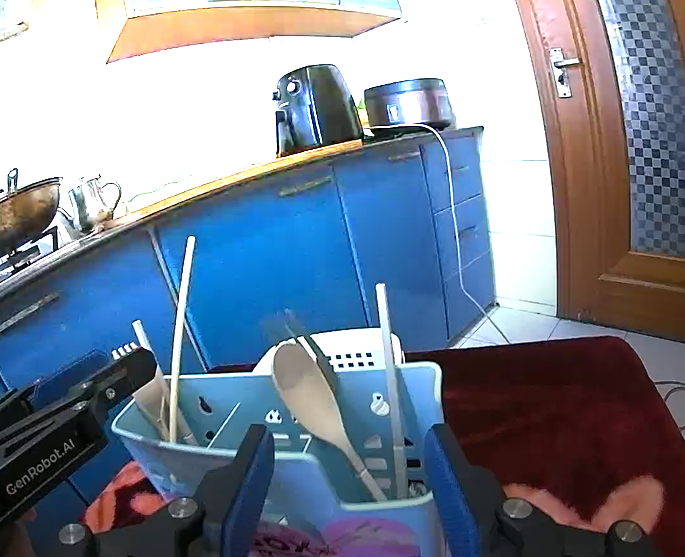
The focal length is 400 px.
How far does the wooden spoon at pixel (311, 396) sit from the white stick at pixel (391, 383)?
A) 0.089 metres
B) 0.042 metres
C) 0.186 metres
B
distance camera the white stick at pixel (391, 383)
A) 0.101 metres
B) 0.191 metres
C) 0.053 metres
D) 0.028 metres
B
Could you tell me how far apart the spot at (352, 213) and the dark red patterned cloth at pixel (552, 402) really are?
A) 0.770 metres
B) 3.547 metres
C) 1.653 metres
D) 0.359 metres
A
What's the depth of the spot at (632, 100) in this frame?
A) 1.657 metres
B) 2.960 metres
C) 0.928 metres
C
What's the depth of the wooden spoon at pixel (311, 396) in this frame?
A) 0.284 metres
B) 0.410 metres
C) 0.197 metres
C
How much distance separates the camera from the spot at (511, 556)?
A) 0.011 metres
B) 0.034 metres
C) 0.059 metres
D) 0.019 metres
C
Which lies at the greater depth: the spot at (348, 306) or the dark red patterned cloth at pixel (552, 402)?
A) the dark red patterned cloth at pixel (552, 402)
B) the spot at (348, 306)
B
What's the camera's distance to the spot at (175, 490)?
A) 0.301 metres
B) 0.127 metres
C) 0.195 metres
C
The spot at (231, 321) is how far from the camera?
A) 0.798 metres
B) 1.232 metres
A
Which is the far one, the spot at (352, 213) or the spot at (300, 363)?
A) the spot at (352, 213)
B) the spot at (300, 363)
A
